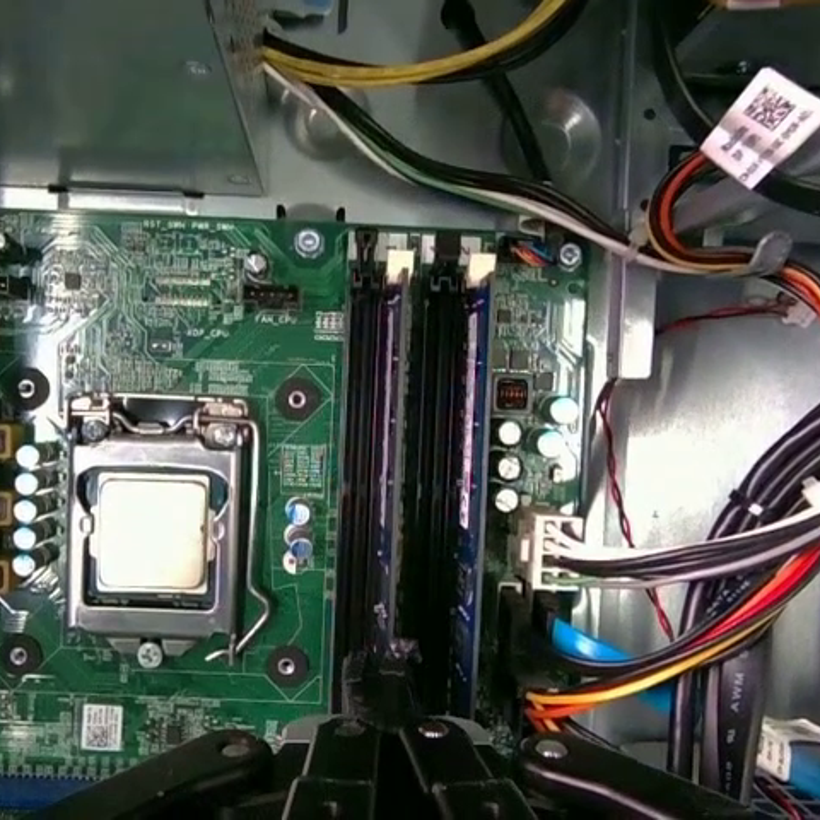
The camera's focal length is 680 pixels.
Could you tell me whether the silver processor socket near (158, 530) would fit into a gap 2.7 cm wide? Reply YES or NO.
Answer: NO
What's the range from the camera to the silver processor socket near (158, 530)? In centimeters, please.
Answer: 18.4 cm
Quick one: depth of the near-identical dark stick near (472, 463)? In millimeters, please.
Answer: 169 mm
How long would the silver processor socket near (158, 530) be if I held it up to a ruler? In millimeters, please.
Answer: 71 mm
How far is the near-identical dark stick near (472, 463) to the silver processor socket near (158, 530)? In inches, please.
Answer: 3.4 in
